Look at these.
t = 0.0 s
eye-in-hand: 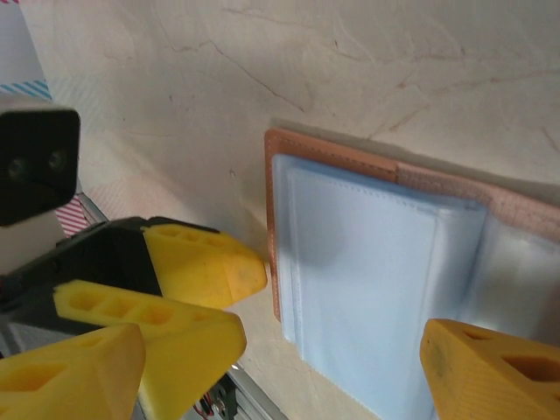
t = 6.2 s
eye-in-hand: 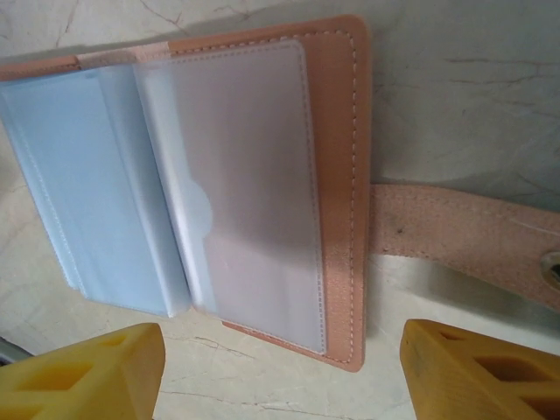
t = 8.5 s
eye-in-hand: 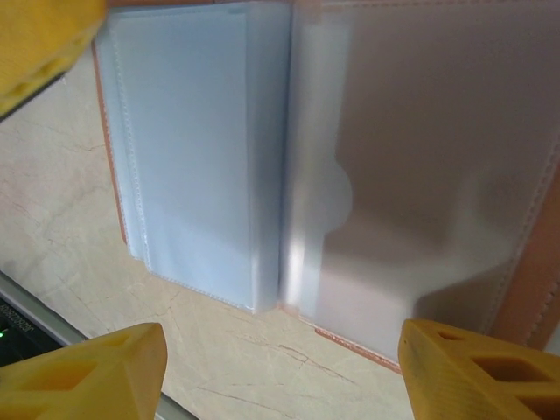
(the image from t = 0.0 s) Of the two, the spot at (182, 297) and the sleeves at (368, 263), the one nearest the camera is the sleeves at (368, 263).
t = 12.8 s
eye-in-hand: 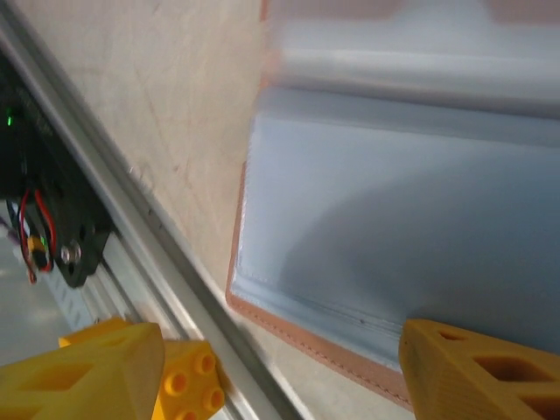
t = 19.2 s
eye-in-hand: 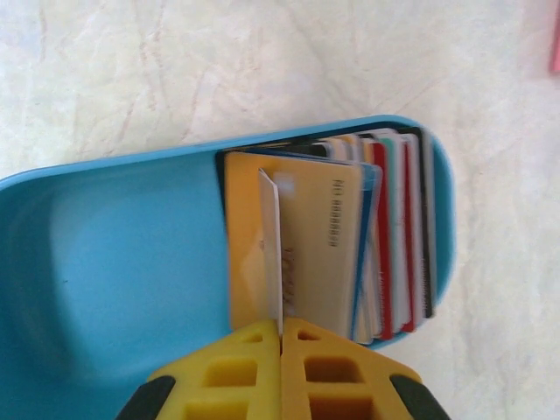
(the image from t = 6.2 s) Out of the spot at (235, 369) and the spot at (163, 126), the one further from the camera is the spot at (235, 369).
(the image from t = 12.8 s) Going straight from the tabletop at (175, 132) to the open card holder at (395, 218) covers 10cm.
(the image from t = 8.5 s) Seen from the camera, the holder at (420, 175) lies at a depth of 8cm.
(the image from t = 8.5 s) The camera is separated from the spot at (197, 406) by 19cm.
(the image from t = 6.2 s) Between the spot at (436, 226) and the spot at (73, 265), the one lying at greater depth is the spot at (73, 265).
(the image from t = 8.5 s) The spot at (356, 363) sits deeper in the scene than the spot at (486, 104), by 5cm.
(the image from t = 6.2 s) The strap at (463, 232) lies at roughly 9cm from the camera.
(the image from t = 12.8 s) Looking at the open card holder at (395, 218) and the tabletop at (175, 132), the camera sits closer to the open card holder.
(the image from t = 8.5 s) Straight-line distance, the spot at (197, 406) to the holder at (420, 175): 18cm.
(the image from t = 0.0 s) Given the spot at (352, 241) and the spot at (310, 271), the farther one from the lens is the spot at (310, 271).
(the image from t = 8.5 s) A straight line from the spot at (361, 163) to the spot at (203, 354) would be 13cm long.
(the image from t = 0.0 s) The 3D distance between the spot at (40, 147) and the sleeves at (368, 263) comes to 13cm.
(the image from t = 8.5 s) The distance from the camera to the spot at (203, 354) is 17cm.
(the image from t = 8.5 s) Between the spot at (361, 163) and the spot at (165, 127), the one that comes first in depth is the spot at (361, 163).
